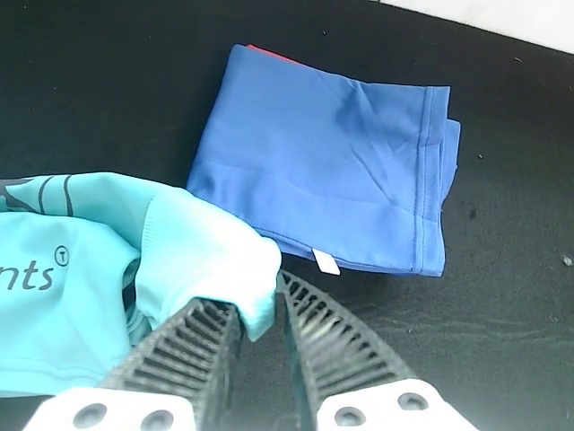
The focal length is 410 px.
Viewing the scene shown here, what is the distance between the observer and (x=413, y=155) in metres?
0.306

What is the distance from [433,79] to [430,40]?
44 millimetres

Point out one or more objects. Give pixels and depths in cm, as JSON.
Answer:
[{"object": "folded blue shirt", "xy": [331, 171], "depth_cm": 29.7}]

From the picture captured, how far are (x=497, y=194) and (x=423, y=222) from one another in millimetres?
114

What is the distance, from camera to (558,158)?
382 millimetres

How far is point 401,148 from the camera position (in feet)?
1.013

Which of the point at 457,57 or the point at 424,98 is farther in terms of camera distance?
the point at 457,57

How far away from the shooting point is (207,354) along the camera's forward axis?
0.093 m

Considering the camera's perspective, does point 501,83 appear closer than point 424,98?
No

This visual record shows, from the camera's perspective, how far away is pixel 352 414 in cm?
7.6

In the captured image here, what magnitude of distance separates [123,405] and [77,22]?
0.342 metres

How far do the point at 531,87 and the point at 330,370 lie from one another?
0.423 meters

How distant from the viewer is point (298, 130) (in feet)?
0.999

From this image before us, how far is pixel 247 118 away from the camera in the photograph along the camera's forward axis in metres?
0.298

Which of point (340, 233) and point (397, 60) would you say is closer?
point (340, 233)

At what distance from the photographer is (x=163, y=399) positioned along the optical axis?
0.075 meters

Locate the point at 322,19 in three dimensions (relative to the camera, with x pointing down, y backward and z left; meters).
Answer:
(-0.176, -0.378, -0.037)

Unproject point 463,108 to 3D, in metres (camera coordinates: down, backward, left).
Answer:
(-0.094, -0.378, -0.167)
